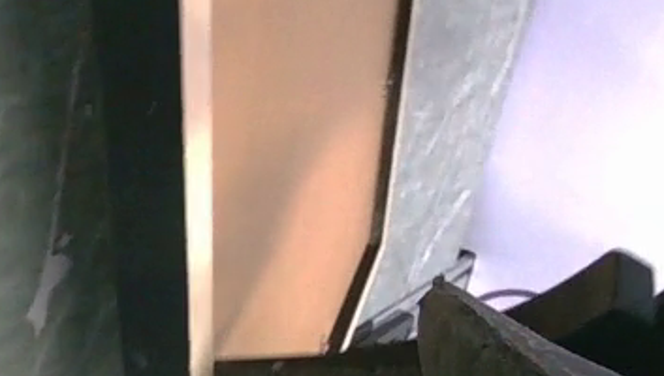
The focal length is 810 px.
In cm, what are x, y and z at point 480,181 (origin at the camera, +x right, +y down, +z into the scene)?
(14.7, -0.6, 84.7)

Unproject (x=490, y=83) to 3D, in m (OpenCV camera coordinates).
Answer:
(0.139, -0.093, 0.753)

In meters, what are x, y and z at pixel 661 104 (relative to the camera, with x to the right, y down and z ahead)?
(0.308, -0.079, 0.814)

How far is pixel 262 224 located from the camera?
0.278 m

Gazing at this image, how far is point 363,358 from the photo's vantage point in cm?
20.7

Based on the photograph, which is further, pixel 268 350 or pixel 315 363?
pixel 268 350

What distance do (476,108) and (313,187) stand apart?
431mm

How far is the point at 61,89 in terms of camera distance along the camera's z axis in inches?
10.96

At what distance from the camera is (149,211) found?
182mm

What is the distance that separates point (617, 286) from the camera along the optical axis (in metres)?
0.179

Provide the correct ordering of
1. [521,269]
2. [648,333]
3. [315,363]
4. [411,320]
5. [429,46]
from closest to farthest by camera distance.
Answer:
[648,333], [315,363], [429,46], [411,320], [521,269]

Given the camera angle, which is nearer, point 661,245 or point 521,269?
point 661,245

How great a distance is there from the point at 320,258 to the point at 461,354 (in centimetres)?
25.6

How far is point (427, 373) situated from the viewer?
0.473ft

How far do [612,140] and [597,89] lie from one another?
5.2 centimetres

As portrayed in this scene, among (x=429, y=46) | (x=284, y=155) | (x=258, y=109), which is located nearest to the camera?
(x=258, y=109)

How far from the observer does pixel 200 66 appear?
167mm

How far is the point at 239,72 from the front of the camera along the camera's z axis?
0.229 m

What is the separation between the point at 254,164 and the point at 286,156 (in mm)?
37

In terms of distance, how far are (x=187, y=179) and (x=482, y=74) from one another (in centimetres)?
58.2

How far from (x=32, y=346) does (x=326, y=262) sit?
0.145m

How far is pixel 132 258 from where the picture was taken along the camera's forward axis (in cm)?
19.1

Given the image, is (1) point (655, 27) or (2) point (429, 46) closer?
(2) point (429, 46)
